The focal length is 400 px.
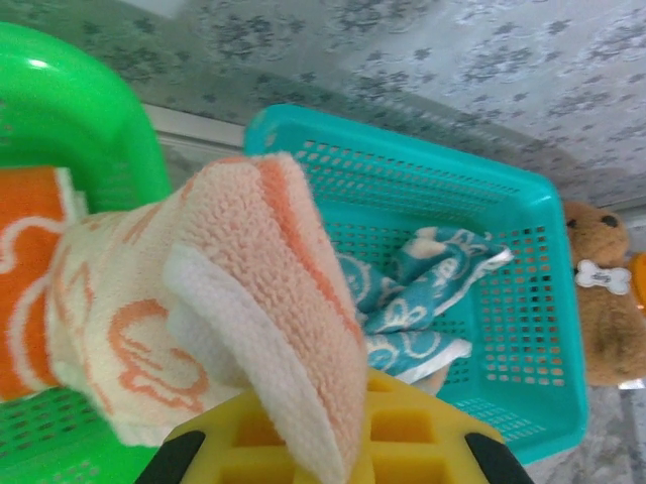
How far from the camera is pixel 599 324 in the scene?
45.3 centimetres

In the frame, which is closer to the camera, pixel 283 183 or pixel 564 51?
pixel 283 183

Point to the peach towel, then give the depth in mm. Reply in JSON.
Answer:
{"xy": [252, 303], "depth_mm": 57}

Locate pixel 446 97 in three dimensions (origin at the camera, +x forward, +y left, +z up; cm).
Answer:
(33.8, -10.2, 12.5)

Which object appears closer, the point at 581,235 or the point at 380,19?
the point at 380,19

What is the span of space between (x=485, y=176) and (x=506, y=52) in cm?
11.7

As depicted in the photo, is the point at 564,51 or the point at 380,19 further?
the point at 564,51

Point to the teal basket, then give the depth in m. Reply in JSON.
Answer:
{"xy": [535, 333], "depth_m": 0.416}

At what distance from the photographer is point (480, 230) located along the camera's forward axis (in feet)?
1.519

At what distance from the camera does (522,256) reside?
43.2cm

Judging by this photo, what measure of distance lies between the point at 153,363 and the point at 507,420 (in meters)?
0.378

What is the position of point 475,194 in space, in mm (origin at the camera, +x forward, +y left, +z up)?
(401, -150, 49)

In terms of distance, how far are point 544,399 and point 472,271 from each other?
15.1 cm

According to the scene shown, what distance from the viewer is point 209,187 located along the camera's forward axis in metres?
0.063

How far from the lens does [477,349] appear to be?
456mm

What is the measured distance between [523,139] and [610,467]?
19.83 inches

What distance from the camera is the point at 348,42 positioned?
268 millimetres

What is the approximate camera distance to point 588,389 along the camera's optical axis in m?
0.578

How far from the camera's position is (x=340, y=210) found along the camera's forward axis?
1.269ft
